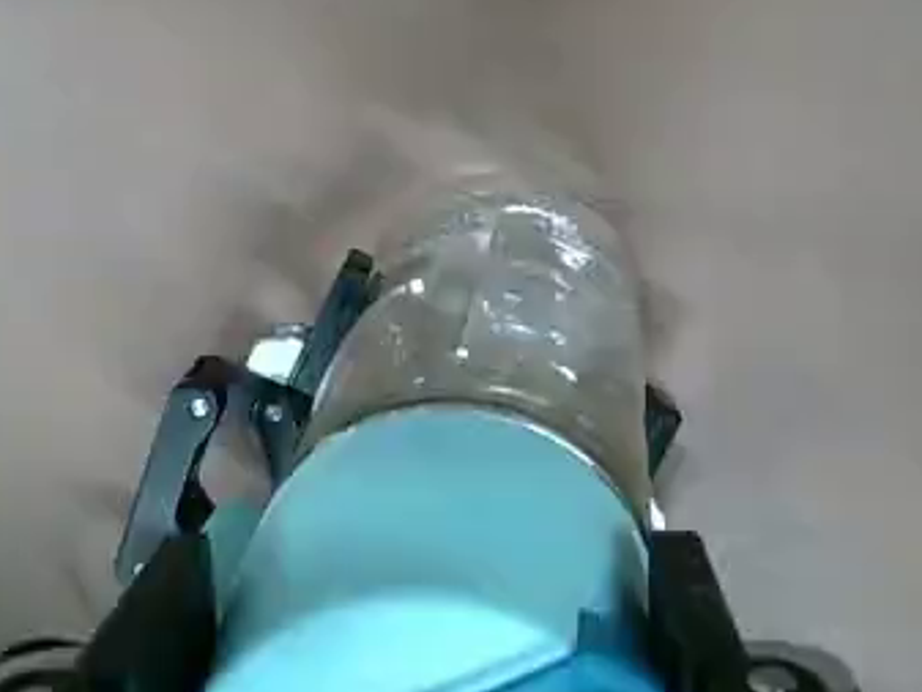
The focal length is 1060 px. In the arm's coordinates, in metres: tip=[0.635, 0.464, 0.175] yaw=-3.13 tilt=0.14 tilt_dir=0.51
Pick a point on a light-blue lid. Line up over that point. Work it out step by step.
Light-blue lid: pixel (433, 630)
Going straight down, the gripper lands at: (434, 566)
Offset right in the image ≈ 0.006 m
Offset up in the image ≈ 0.012 m (measured in the arm's xy plane; from this camera angle, the point appears below the landing spot)
Image right, in the arm's axes = (cos(yaw), sin(yaw)) = (cos(-3.13), sin(-3.13)) = (-1.000, -0.012)
Image up, in the arm's axes = (-sin(yaw), cos(yaw)) = (0.012, -1.000)
Move = offset right × image right + offset up × image up = 0.006 × (-1.000, -0.012) + 0.012 × (0.012, -1.000) = (-0.006, -0.012) m
New position = tip + move = (0.635, 0.464) + (-0.006, -0.012) = (0.629, 0.452) m
Distance to move = √((-0.006)² + (-0.012)²) = 0.013 m
Already lined up (within 0.02 m)? 0.013 < 0.02, so yes
